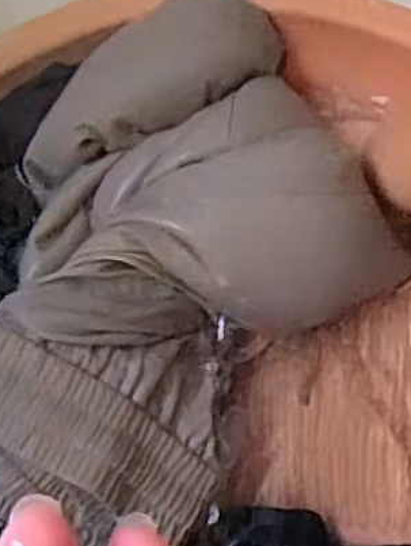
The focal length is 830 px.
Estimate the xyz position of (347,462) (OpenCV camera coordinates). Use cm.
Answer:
(8.1, 10.8, 47.3)

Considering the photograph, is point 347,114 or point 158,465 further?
point 347,114

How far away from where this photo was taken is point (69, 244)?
17.10 inches

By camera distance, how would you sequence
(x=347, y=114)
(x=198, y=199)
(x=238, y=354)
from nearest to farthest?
(x=198, y=199), (x=238, y=354), (x=347, y=114)

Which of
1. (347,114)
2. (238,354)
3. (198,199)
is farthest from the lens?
(347,114)

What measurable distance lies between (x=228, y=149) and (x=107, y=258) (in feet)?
0.279

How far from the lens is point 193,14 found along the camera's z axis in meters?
0.469

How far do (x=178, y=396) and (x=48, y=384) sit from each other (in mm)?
71

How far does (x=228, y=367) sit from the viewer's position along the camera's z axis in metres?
0.463

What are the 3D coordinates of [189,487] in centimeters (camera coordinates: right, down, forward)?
(-0.9, 11.4, 43.7)

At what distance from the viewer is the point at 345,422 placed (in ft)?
1.566

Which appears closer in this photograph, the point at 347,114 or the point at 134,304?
the point at 134,304

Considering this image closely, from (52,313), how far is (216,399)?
4.17 inches

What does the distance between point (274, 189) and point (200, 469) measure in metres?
0.154

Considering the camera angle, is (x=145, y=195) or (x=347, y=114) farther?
(x=347, y=114)

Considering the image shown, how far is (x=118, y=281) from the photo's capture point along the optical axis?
1.415 feet

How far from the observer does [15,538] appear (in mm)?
146

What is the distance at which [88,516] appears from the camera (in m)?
0.435

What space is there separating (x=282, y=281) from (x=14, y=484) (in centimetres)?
17.7

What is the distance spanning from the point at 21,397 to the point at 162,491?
8.9cm

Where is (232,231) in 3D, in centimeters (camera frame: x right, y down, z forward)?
(1.3, -2.1, 41.5)

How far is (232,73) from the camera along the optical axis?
0.465 m

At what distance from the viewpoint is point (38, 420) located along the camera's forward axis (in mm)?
405
